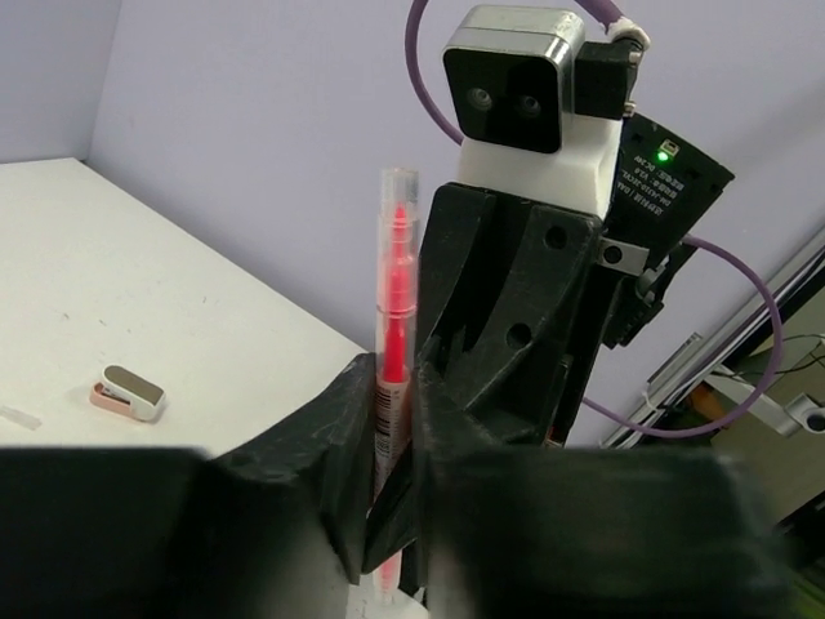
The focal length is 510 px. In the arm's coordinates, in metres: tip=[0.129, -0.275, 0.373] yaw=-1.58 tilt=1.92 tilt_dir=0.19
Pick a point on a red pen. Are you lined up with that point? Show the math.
Red pen: at (395, 310)
Where the gripper would land if it went straight down: below the image
Error right in the image ≈ -0.012 m
Error up in the image ≈ -0.018 m (measured in the arm's xy plane; from this camera angle, the point appears above the landing spot)
Image right, in the arm's axes = (cos(yaw), sin(yaw)) = (cos(-1.58), sin(-1.58)) = (-0.009, -1.000)
Image up, in the arm's axes = (-sin(yaw), cos(yaw)) = (1.000, -0.009)
Move = error right * image right + error up * image up = -0.012 * (-0.009, -1.000) + (-0.018) * (1.000, -0.009) = (-0.018, 0.012) m
Target = tip + move = (0.129, -0.275) + (-0.018, 0.012) = (0.111, -0.263) m
Length of the move = sqrt((-0.018)^2 + 0.012^2) = 0.022 m
Lined up (within 0.02 m)? 0.022 >= 0.02, so no
